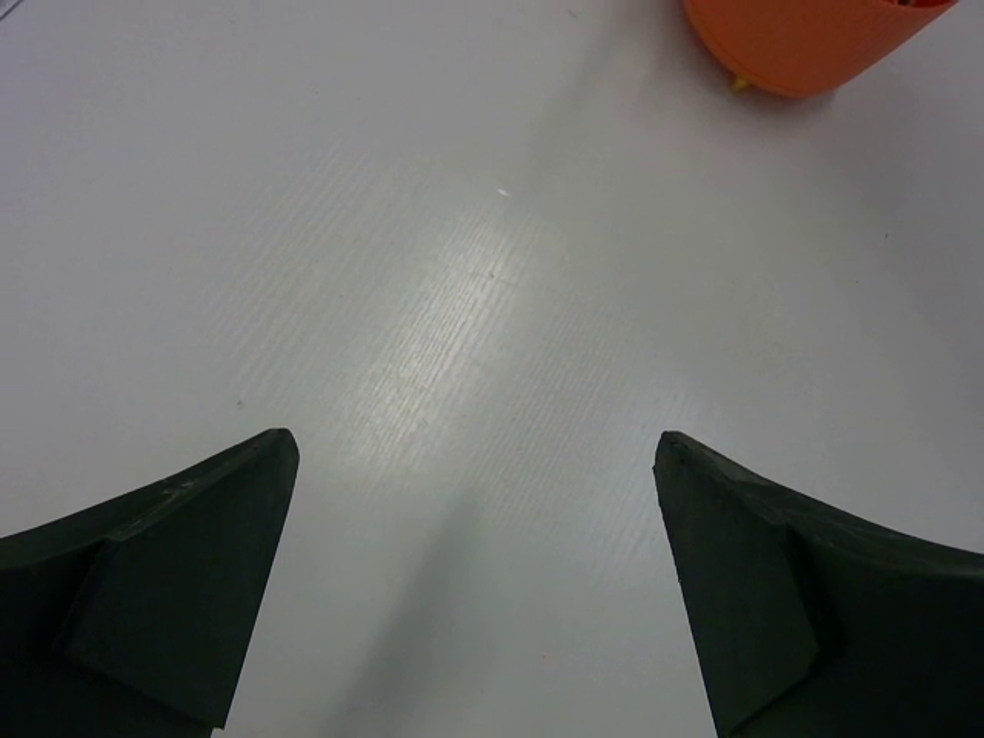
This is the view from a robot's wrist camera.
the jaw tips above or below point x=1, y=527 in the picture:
above
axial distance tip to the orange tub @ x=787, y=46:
267 mm
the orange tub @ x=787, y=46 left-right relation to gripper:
right
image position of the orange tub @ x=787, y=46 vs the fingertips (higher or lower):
higher
